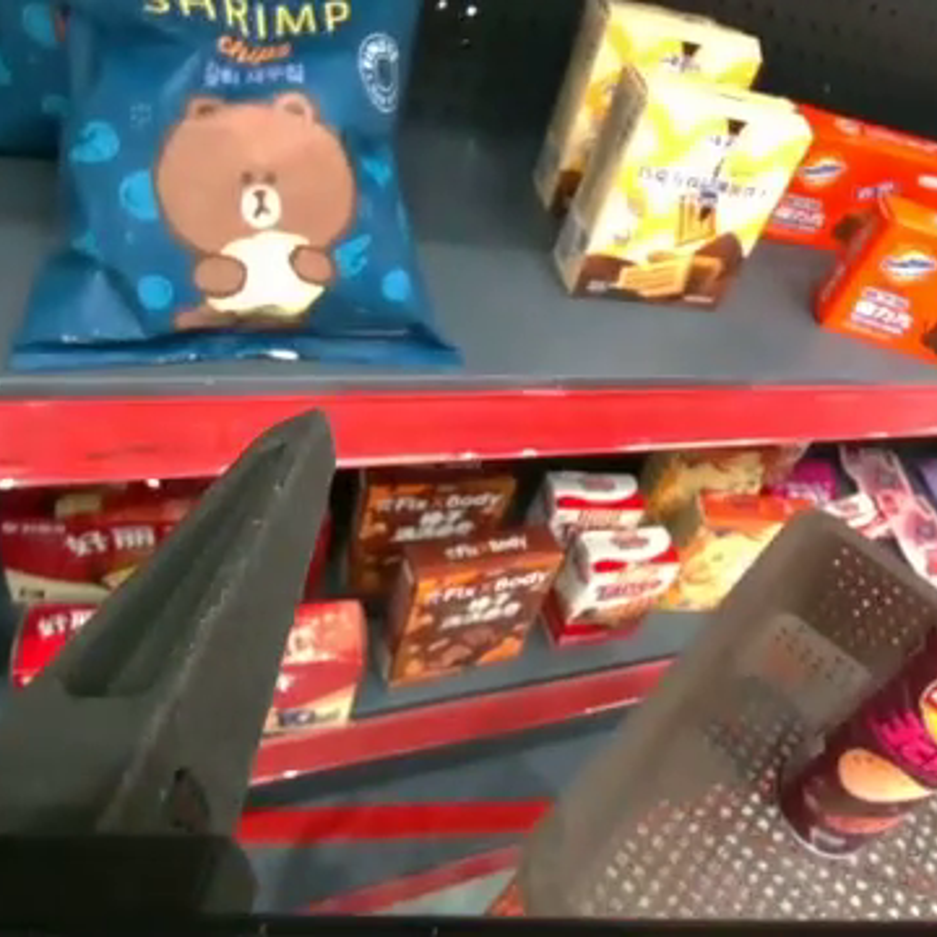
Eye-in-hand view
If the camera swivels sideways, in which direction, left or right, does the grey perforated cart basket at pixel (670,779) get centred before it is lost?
right

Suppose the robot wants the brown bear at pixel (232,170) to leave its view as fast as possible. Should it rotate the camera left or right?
right

